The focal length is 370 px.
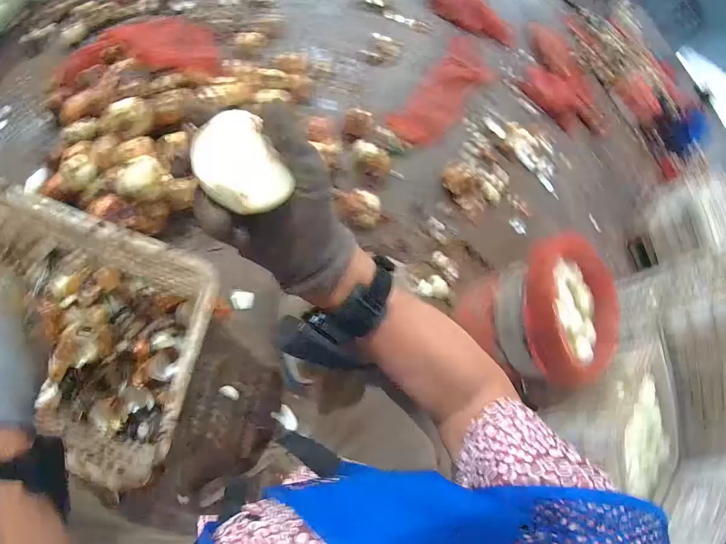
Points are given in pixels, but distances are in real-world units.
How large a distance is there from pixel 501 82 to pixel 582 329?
1.118m

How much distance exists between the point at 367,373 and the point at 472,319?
51.5cm

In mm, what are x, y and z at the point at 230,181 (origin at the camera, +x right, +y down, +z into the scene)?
(-81, -56, 209)

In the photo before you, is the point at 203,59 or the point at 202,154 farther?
the point at 203,59

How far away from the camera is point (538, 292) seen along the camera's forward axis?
0.655 meters

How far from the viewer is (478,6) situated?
1.347 meters

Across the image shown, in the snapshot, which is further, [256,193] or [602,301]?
[602,301]

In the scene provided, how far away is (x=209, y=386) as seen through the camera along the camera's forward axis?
0.677 metres

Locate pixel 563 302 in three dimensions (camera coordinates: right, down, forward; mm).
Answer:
(440, 70, 712)

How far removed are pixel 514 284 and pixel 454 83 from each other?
2.774ft

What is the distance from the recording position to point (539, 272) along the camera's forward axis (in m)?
0.669

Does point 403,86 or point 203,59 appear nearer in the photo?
point 203,59

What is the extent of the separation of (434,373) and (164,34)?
1.057m

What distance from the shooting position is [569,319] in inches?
27.86

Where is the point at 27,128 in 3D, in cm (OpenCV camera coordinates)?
(-88.4, -38.7, 61.7)

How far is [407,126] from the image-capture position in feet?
3.447

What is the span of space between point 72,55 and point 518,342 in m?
1.361

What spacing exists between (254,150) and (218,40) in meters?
0.949

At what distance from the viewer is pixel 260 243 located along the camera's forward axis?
0.858 feet

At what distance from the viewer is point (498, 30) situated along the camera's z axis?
1390 millimetres

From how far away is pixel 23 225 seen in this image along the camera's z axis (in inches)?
19.00
